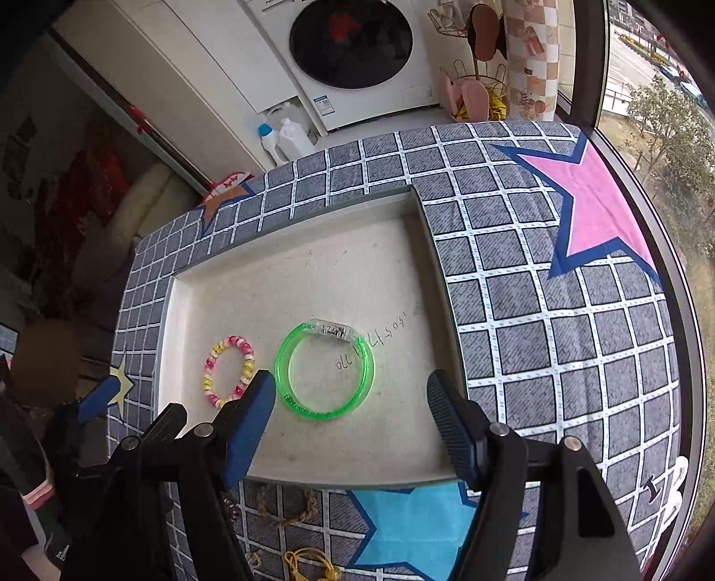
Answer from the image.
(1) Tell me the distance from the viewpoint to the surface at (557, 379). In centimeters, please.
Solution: 14.3 cm from the camera.
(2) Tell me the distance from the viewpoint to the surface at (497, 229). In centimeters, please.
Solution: 19.6 cm from the camera.
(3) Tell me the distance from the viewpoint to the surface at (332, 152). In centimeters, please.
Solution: 29.2 cm from the camera.
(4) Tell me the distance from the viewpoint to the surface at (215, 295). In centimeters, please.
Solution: 28.3 cm from the camera.
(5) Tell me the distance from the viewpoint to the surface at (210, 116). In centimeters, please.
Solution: 76.1 cm from the camera.
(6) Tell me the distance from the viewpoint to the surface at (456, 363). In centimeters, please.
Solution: 16.3 cm from the camera.
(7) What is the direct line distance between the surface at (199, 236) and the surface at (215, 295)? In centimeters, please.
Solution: roughly 12.6 cm
